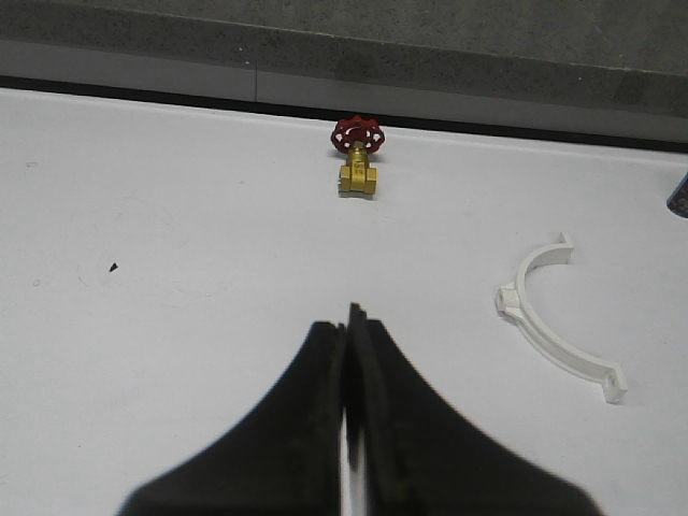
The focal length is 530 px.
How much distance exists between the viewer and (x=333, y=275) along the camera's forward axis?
42.3cm

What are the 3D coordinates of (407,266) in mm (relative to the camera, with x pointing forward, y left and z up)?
(440, -53, -27)

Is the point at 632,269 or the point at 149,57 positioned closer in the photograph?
the point at 632,269

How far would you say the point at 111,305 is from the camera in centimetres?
37.8

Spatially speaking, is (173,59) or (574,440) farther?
(173,59)

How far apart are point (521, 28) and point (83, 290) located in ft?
1.624

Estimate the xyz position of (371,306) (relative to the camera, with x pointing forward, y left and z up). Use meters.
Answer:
(0.406, -0.020, -0.056)

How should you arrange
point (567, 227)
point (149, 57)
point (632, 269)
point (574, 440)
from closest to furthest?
point (574, 440), point (632, 269), point (567, 227), point (149, 57)

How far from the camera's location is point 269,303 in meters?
0.396

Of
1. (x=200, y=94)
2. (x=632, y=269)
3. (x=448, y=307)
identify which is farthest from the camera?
(x=200, y=94)

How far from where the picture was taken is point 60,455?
0.999 feet

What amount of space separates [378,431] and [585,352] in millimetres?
372

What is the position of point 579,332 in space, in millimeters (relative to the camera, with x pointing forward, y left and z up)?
(411, -182, -76)

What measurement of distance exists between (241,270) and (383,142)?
199 millimetres

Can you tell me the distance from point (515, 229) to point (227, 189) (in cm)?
26.7

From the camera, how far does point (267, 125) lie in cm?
55.9

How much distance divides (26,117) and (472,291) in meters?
0.453

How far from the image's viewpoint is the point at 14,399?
0.324m

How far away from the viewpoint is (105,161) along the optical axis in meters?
0.486

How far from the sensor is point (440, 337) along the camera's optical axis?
15.47 inches

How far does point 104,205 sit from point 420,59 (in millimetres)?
326

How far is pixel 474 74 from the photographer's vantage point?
0.538m

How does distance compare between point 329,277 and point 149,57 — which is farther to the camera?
point 149,57
